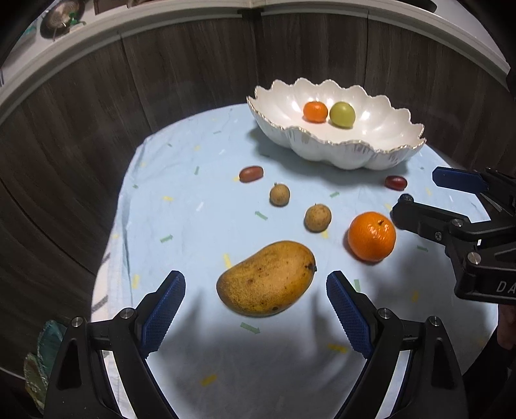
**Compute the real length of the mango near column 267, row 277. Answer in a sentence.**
It comes to about 7.3 cm.

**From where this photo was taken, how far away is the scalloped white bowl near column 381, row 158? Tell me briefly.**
Approximately 18.0 cm.

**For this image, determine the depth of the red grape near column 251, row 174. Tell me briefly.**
Roughly 23.4 cm.

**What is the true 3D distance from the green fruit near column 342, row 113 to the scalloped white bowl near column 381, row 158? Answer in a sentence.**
That's roughly 15.2 cm.

